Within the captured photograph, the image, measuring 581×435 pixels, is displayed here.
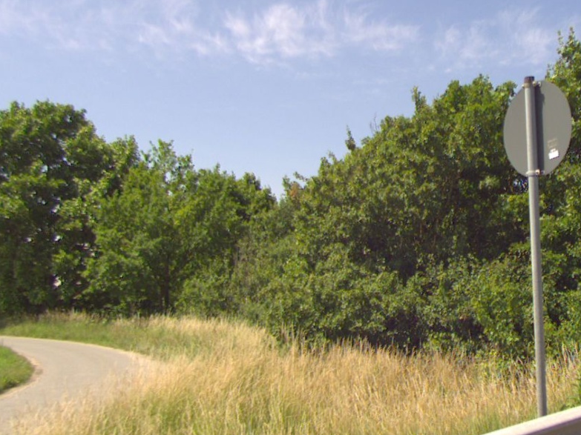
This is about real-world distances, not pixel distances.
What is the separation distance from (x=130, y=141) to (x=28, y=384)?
25.4m

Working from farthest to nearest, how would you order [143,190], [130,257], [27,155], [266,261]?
[27,155] > [143,190] > [130,257] > [266,261]

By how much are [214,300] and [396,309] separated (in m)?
14.7

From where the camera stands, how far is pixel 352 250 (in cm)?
2066

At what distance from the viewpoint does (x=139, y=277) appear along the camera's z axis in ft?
112

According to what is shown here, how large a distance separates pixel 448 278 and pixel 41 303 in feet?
95.0

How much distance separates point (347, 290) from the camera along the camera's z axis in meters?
16.7

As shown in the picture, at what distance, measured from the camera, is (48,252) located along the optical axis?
38.0 m

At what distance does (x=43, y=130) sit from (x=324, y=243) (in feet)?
77.0

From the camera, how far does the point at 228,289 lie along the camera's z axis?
30.2 metres

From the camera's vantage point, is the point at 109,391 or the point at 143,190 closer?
the point at 109,391

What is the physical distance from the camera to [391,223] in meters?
21.2

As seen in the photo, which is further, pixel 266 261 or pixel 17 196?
pixel 17 196

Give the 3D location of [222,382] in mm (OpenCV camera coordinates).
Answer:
(-984, 2369, 11034)

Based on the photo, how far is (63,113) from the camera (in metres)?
42.0

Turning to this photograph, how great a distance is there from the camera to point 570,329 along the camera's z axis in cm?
1381

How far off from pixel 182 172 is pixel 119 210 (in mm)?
3630

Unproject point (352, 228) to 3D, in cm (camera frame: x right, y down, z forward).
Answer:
(161, 28, 1882)

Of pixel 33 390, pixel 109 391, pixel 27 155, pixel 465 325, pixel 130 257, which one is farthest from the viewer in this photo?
pixel 27 155

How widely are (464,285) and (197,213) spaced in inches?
830

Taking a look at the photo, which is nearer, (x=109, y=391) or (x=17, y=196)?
(x=109, y=391)

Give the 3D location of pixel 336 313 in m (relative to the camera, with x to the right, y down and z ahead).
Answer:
(1.03, 2.05, 16.27)

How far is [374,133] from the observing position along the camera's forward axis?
21818mm
